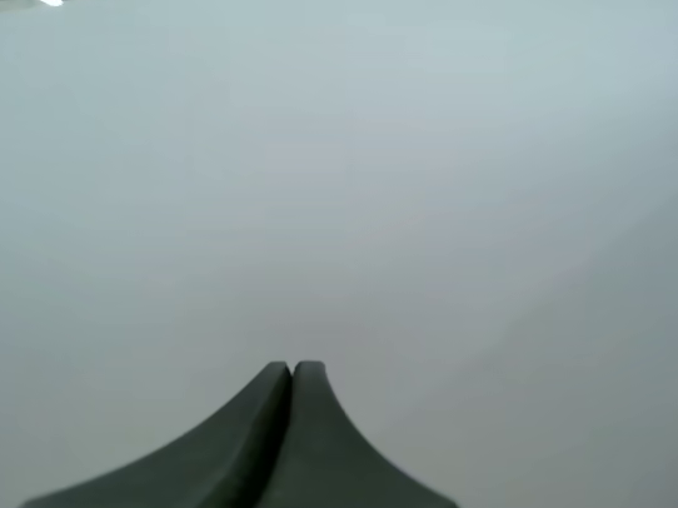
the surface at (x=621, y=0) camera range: 45 cm
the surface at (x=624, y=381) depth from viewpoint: 49 cm
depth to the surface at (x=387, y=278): 53 cm
